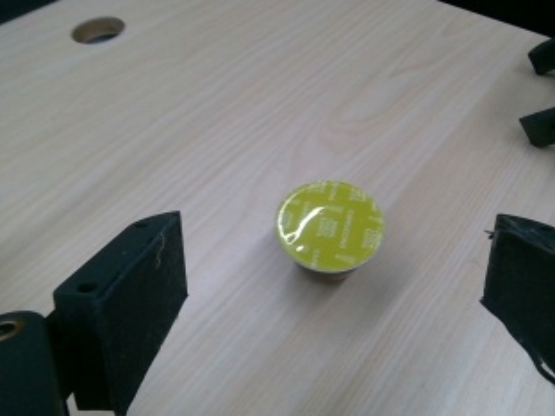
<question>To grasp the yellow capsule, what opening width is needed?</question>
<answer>approx. 5.2 cm</answer>
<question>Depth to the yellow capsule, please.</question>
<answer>approx. 19.0 cm</answer>
